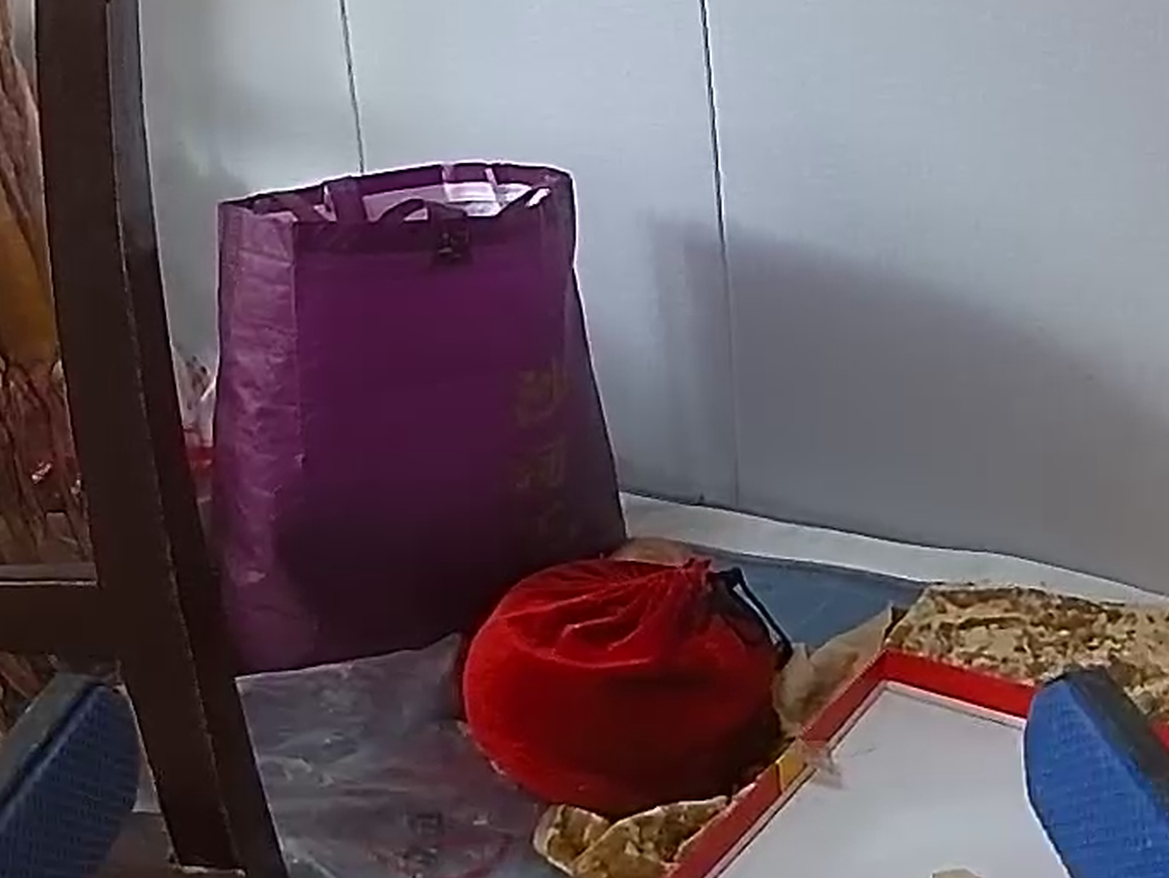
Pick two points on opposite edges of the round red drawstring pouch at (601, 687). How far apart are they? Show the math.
Real size ≈ 17.0 cm
Edge pixels: (463, 687), (772, 687)
Size in the image = 772 - 463 = 309 px
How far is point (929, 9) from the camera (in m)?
0.66
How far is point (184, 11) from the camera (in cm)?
111.8
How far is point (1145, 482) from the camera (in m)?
0.66
